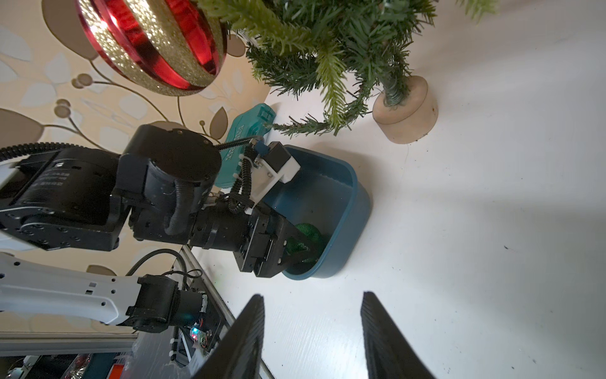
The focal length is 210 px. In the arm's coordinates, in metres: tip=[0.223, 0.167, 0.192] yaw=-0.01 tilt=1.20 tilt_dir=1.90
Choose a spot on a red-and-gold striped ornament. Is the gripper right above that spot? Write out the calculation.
Red-and-gold striped ornament: at (158, 41)
Spot straight below the gripper: (428, 329)
Gap right in the picture ≈ -0.030 m
Gap up in the picture ≈ 0.117 m
Picture right, in the arm's axes = (cos(yaw), sin(yaw)) = (cos(-0.01), sin(-0.01)) = (1.000, -0.010)
Picture up, in the arm's axes = (-sin(yaw), cos(yaw)) = (0.010, 1.000)
Move = gap right · picture right + gap up · picture up = -0.030 · (1.000, -0.010) + 0.117 · (0.010, 1.000) = (-0.029, 0.117) m
Goal = tip + move = (0.223, 0.167) + (-0.029, 0.117) = (0.194, 0.284) m
Distance to move = √((-0.029)² + 0.117²) = 0.121 m
Lined up (within 0.02 m)? 0.121 ≥ 0.02, so no
